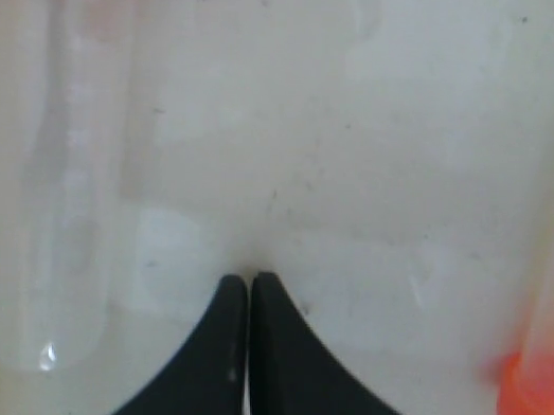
When you look at this picture and think about how far things are from the camera, which would you say is nearer, pixel (361, 370) or pixel (52, 134)?
The closer one is pixel (52, 134).
Identify whichever of pixel (244, 58) and pixel (133, 389) lies farther from the camera.
Pixel (133, 389) lies farther out.
Depth estimate for pixel (227, 265), please.
It's 12.9 cm away.
Estimate the distance that separates pixel (361, 370) and pixel (244, 58).
It's about 8.3 cm.
Report the depth value at pixel (154, 318).
13.6 cm from the camera.
How much distance separates the camera from pixel (115, 348)?
Estimated at 14.0 cm.
